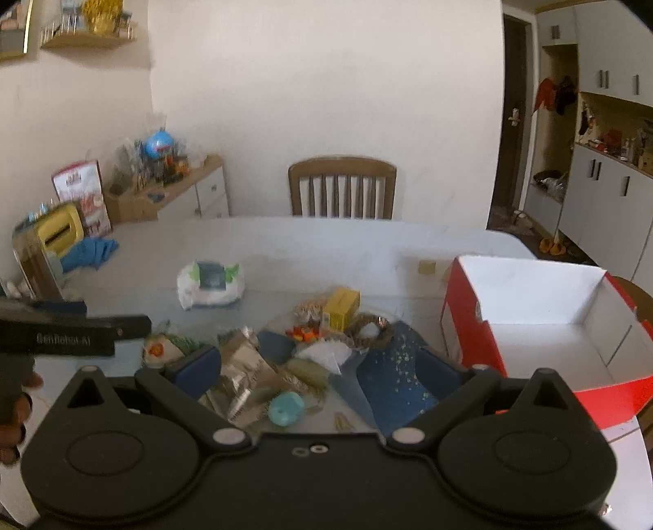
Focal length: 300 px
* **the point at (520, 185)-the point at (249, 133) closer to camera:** The point at (249, 133)
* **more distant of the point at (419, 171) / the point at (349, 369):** The point at (419, 171)
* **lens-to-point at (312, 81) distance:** 1.09 m
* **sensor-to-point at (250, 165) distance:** 1.31 m
